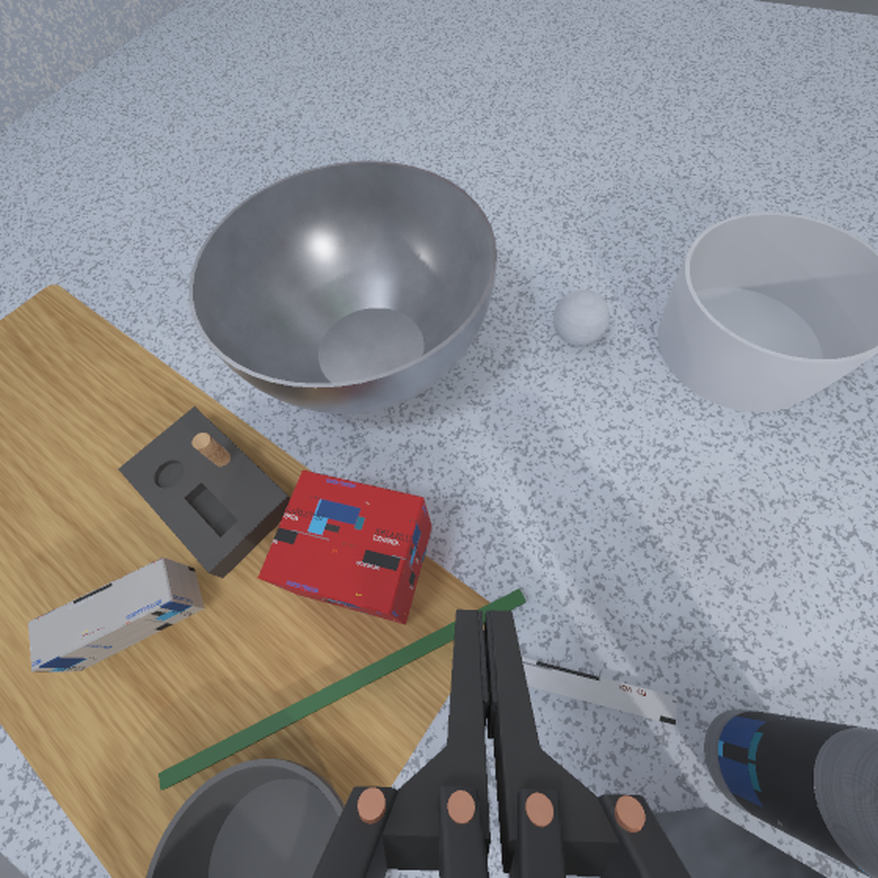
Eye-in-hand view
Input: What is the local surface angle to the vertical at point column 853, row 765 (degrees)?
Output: 17
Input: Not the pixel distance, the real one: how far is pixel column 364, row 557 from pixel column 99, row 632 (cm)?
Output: 15
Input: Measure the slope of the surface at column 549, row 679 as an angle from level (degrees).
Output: 0
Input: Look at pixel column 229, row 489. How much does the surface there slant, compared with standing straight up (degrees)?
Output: 90
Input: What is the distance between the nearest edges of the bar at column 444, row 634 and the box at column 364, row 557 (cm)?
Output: 1
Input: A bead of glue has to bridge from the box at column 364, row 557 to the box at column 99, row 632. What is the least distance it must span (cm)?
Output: 6
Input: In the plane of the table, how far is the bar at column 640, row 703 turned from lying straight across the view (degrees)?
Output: 13
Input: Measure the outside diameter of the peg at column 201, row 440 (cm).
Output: 1
